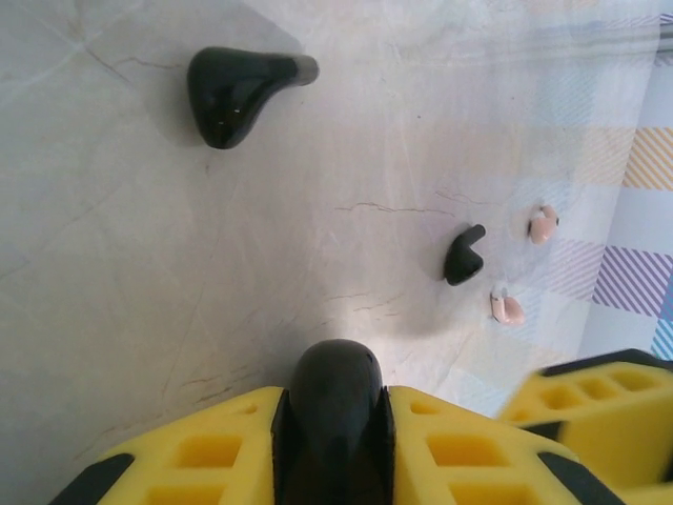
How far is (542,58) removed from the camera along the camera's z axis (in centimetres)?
20.8

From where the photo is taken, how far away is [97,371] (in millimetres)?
70

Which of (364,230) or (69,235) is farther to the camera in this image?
(364,230)

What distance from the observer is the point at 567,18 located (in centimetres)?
22.5

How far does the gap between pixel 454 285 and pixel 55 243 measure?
143 millimetres

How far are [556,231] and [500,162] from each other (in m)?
0.153

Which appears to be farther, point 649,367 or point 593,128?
point 593,128

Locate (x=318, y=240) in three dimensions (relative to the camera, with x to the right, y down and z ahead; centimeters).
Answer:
(-0.3, -0.3, 10.7)

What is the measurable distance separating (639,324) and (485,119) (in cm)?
57.3

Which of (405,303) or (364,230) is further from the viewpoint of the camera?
(405,303)

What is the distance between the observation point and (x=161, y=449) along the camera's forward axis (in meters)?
0.063

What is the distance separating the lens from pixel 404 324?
0.152m

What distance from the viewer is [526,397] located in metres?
0.125

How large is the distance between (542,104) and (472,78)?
9.3 cm

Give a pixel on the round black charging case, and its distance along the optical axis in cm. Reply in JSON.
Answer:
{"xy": [334, 378], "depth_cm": 8.1}

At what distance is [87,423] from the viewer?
7.1 cm

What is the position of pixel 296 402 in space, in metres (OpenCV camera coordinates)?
(-0.007, 0.029, 0.080)

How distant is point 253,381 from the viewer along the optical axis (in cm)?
9.9
